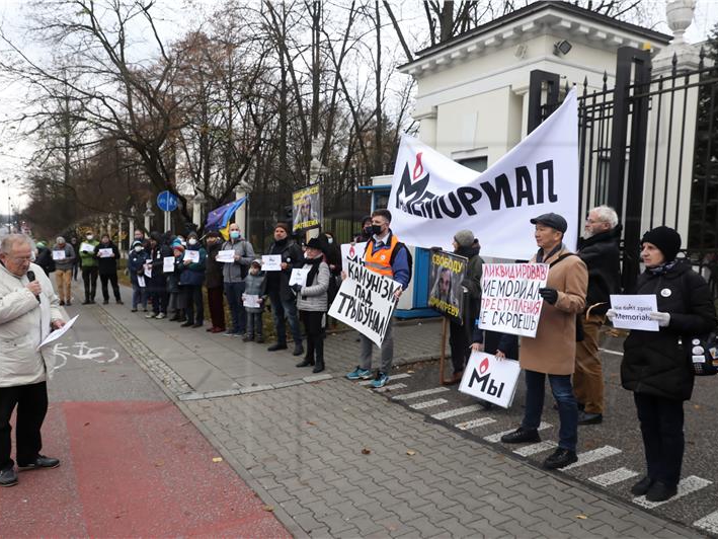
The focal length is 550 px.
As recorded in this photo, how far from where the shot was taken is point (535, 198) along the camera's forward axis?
5039 mm

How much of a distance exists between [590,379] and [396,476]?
216cm

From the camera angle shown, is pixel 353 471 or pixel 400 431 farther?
pixel 400 431

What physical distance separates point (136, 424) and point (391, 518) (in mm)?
3035

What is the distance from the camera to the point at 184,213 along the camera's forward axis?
16.9 metres

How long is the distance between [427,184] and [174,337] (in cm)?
579

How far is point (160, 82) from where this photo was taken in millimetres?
15243

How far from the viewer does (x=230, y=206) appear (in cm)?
1161

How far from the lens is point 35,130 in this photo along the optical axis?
14492 millimetres

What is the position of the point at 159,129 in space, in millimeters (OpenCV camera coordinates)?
(-5570, -3915, 15212)

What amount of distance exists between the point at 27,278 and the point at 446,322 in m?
4.35

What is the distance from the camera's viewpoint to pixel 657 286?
3.68 metres

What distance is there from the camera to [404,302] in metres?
10.7

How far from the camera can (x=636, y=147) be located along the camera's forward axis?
7901mm

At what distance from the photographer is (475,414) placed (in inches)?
217

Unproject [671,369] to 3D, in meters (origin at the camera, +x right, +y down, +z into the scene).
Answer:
(1.98, 0.63, 3.55)

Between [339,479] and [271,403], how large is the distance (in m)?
2.00

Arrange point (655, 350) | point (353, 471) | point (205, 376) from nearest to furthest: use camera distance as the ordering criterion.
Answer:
point (655, 350) < point (353, 471) < point (205, 376)

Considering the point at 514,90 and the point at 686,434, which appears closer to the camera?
the point at 686,434

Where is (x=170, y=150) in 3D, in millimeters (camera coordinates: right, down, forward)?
(-5821, -3676, 16845)

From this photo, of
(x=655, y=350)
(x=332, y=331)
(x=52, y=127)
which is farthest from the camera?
(x=52, y=127)

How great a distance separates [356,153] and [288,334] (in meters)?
19.6

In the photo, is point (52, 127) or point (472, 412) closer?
point (472, 412)
